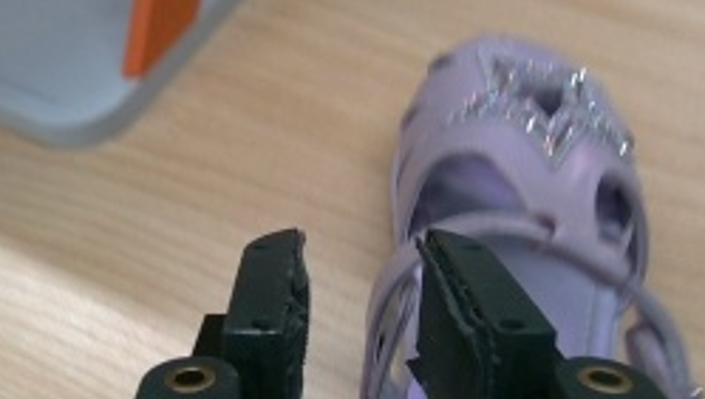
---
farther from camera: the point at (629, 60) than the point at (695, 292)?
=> yes
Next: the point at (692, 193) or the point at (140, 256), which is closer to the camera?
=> the point at (140, 256)
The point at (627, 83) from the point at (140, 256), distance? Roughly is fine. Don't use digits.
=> nineteen centimetres
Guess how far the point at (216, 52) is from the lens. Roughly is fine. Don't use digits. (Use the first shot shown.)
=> twenty-four centimetres
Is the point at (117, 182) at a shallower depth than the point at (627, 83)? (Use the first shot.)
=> yes
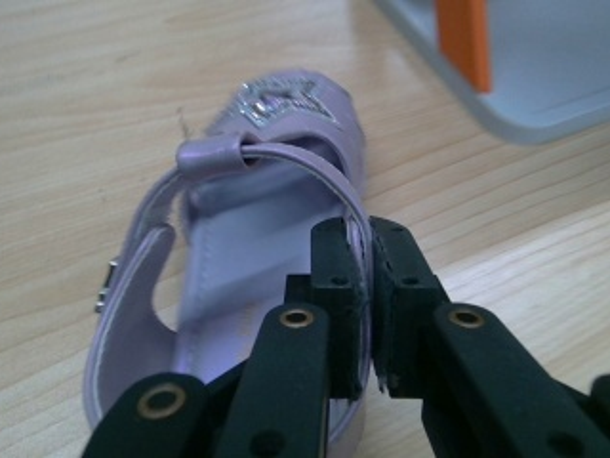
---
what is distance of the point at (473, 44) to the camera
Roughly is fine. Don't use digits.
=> nineteen centimetres
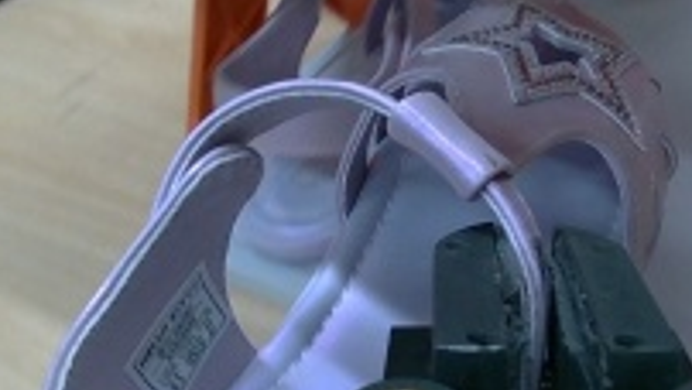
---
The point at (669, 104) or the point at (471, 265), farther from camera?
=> the point at (669, 104)
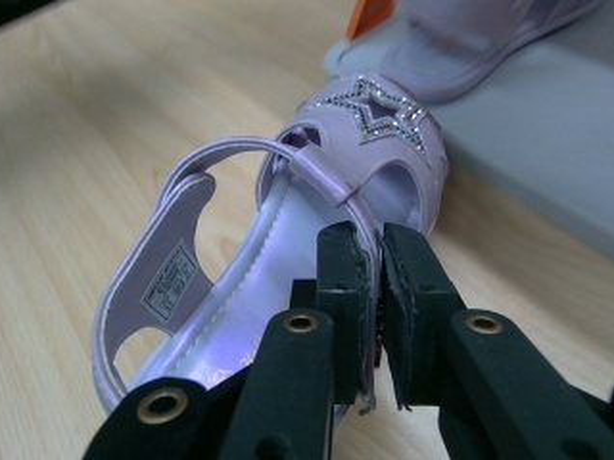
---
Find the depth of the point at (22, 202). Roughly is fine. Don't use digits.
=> twenty-six centimetres
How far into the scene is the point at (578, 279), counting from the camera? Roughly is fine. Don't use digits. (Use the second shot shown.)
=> sixteen centimetres
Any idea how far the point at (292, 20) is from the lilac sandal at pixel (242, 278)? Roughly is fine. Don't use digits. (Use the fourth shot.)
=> twenty-four centimetres
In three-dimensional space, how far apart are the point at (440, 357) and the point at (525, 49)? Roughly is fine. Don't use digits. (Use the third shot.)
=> eight centimetres
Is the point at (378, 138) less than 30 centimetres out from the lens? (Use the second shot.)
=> yes
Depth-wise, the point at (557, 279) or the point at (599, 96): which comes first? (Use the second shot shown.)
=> the point at (557, 279)
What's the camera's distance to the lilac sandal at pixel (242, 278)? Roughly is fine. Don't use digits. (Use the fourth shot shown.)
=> seventeen centimetres
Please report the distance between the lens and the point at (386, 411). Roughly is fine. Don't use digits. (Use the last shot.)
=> fifteen centimetres
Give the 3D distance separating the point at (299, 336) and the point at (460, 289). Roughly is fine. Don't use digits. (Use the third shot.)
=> nine centimetres
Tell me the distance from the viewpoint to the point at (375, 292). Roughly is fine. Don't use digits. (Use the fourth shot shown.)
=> nine centimetres
